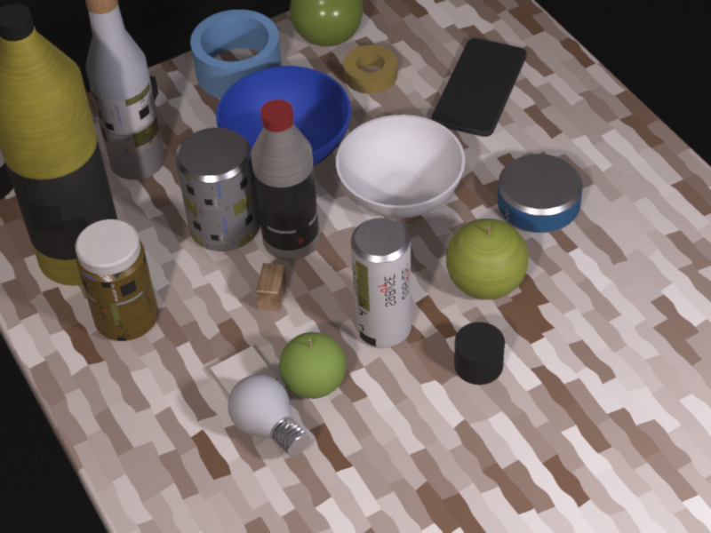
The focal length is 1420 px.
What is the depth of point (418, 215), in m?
1.434
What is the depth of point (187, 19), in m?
2.846
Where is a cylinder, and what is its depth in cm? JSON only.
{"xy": [479, 353], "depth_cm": 130.3}
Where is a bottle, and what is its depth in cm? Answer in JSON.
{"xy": [123, 95], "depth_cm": 141.9}
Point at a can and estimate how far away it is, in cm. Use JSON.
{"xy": [539, 193], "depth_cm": 142.9}
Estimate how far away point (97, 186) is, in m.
1.347
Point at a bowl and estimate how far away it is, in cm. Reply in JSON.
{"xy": [400, 165], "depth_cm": 150.2}
